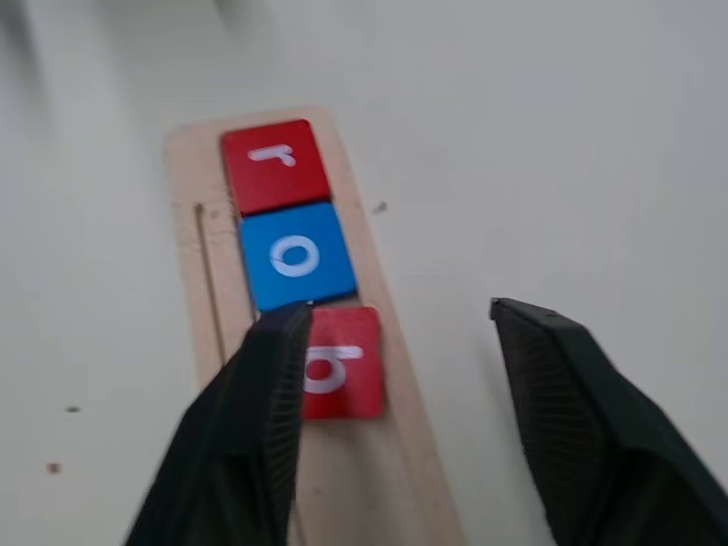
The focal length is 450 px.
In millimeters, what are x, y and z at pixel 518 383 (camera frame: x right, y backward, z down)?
(33, -91, 23)

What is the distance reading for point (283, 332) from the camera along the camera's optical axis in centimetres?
7.9

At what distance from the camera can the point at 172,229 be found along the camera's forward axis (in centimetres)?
15.5

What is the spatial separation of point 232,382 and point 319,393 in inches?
2.29

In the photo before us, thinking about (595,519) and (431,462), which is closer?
(595,519)

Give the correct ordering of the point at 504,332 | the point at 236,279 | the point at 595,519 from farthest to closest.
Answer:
the point at 236,279 > the point at 504,332 > the point at 595,519

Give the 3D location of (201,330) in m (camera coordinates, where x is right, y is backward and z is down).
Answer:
(-0.049, -0.140, 0.018)

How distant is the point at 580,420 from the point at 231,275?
0.110 meters

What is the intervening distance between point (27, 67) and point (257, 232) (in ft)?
0.420

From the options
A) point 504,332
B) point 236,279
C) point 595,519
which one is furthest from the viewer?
point 236,279

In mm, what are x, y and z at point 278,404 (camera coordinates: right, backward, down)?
(-12, -68, 20)

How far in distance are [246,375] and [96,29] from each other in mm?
191

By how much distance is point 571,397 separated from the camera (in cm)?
6.9

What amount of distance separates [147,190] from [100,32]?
83 mm

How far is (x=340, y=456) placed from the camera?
0.124 m

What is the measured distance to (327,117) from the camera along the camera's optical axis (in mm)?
177

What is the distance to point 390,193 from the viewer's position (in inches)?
6.67

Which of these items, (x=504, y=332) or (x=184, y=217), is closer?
(x=504, y=332)

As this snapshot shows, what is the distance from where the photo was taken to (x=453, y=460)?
0.135 m

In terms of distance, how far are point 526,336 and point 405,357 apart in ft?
0.193

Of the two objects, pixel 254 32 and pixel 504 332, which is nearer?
pixel 504 332

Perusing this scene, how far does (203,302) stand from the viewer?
14.2cm

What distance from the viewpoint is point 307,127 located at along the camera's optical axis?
160 millimetres
